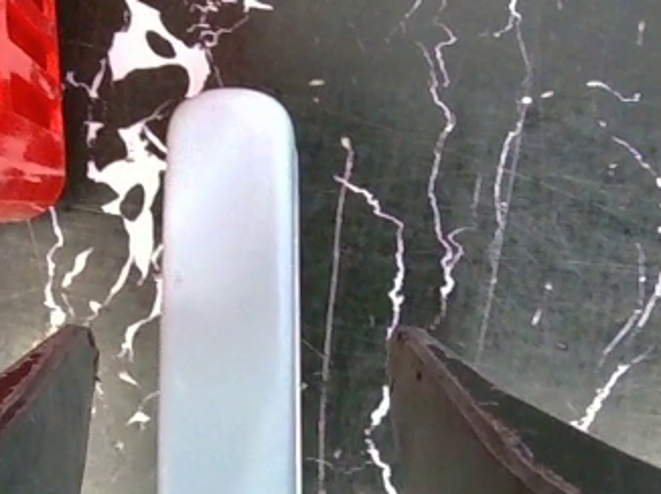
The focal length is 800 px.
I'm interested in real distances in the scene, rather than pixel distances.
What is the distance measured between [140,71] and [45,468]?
0.425 feet

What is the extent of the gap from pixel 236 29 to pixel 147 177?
0.046m

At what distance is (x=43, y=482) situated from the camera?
0.103 m

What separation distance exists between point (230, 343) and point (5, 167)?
0.184ft

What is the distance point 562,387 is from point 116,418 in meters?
0.115

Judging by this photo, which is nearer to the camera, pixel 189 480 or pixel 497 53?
pixel 189 480

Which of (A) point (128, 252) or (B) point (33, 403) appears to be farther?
(A) point (128, 252)

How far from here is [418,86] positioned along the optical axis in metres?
0.210

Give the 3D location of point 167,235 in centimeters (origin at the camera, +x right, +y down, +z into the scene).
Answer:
(-3.5, -0.2, 16.6)

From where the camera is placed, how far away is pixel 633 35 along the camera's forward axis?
21.2 centimetres

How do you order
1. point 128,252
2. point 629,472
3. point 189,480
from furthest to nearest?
point 128,252, point 189,480, point 629,472

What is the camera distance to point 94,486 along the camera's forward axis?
0.668ft

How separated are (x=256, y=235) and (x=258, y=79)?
0.060m

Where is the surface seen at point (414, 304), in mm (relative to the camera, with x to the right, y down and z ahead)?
(21, 15, 208)

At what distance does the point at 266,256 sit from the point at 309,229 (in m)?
0.044

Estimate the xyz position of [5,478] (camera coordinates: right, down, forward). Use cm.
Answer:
(-3.7, 2.7, 8.7)

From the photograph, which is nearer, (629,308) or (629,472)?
(629,472)

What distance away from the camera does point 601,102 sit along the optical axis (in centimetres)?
21.1

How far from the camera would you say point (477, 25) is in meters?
0.211

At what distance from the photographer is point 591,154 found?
0.692ft

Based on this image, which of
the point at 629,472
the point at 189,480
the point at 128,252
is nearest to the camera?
the point at 629,472

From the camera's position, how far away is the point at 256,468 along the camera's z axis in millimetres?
158

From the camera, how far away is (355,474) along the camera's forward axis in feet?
0.675
